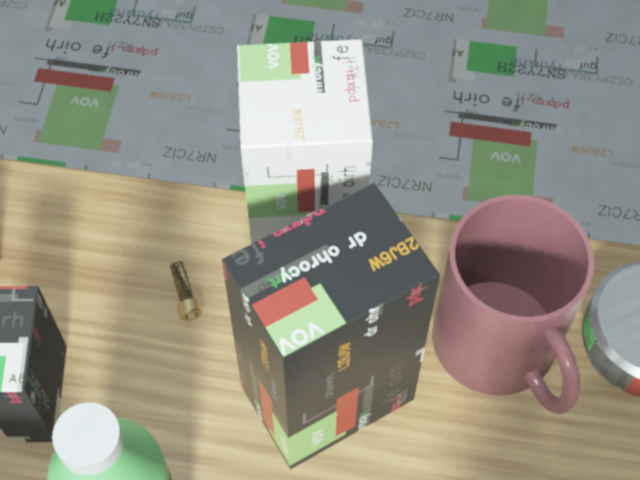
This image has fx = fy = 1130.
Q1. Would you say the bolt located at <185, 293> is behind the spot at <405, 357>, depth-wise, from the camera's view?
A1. Yep

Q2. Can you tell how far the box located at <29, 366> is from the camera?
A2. 0.638 m

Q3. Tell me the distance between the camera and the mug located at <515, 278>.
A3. 0.744 m

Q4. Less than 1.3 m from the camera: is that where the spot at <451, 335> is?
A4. Yep

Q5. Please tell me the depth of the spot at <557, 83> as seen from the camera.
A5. 1.748 m

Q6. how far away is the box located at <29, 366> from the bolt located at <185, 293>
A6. 0.133 m

